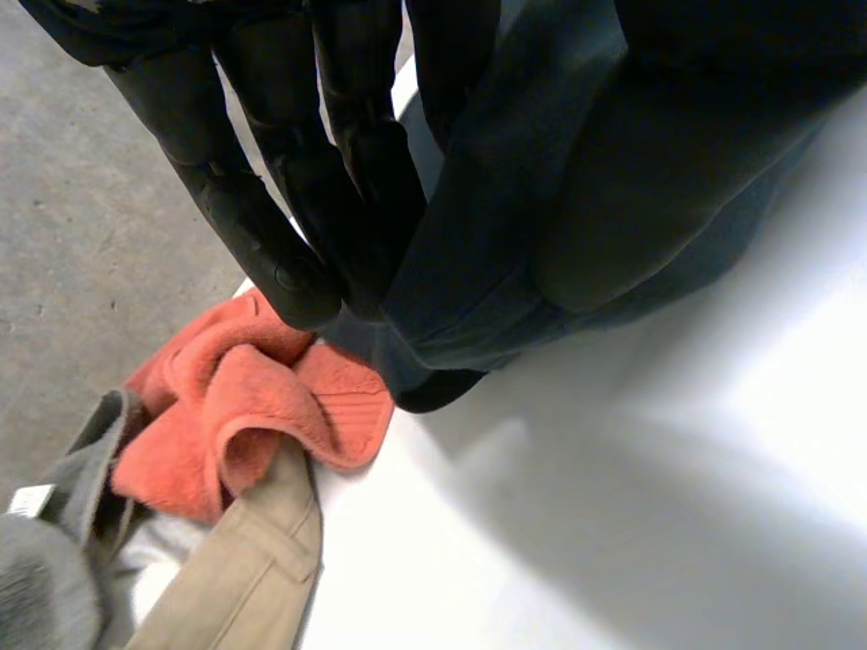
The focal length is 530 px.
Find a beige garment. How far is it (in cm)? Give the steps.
Position in the image: (232, 570)
Edges: (203, 540), (305, 614)
Apparent size = √((305 - 203)² + (614 - 540)²) = 126 px
Real size ≈ 6.5 cm
Depth = focal length × real size / apparent size = 530 × 6.5 / 126 = 27.3 cm
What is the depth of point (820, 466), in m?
0.182
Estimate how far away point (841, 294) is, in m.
0.211
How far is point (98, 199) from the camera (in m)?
0.561
